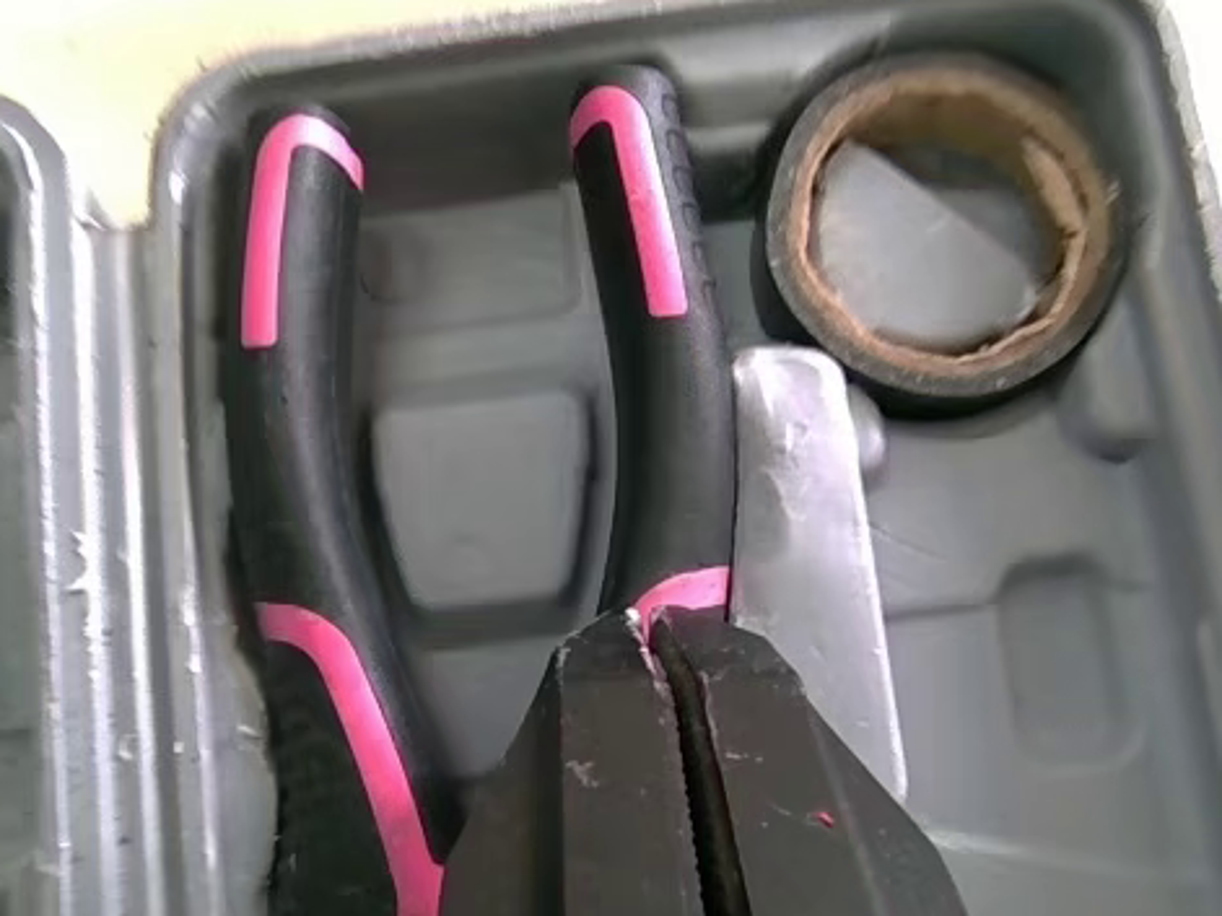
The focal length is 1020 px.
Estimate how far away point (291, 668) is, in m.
0.102
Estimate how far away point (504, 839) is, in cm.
6.4
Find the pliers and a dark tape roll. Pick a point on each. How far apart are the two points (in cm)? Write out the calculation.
Pliers: pixel (369, 810), depth ≈ 9.8 cm
Dark tape roll: pixel (976, 107), depth ≈ 11.3 cm
Gap across the image ≈ 9.9 cm
Depth gap = 11.3 - 9.8 = 1.5 cm
Total distance = √(gap across the image² + depth gap²) = √(9.9² + 1.5²) = 10.0 cm
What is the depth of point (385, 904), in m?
0.097
